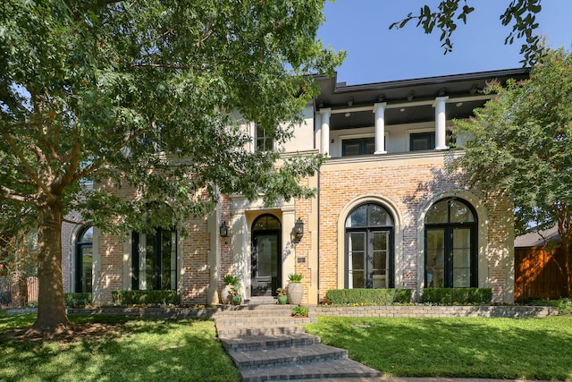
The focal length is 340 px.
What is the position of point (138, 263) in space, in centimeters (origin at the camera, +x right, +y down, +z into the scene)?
(-493, 241, 1123)

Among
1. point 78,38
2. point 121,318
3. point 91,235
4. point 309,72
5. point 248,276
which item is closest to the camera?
point 78,38

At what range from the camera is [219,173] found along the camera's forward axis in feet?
25.0

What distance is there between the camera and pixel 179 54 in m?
5.90

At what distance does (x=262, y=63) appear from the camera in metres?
6.08

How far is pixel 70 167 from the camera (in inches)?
273

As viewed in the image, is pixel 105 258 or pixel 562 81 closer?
pixel 562 81

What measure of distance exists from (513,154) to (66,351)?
10.9 m

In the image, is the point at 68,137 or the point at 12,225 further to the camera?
the point at 12,225

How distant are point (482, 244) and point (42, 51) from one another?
1099 centimetres

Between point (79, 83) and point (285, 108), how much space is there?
403cm

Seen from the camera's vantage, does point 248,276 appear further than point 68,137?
Yes

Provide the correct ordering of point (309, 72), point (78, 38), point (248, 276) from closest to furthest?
point (78, 38) < point (309, 72) < point (248, 276)

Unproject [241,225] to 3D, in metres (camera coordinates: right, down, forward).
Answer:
(-1.43, 1.12, 10.88)

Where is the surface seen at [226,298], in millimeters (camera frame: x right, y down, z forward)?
(-1758, 3172, 9977)

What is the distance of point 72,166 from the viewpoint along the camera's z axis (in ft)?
22.5

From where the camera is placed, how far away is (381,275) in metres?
10.6

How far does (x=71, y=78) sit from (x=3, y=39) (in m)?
0.67

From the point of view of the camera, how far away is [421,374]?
506cm

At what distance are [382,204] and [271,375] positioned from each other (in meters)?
6.85

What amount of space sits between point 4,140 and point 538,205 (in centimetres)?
1196

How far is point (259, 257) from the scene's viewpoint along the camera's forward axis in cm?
1154

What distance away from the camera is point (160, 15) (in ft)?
19.5
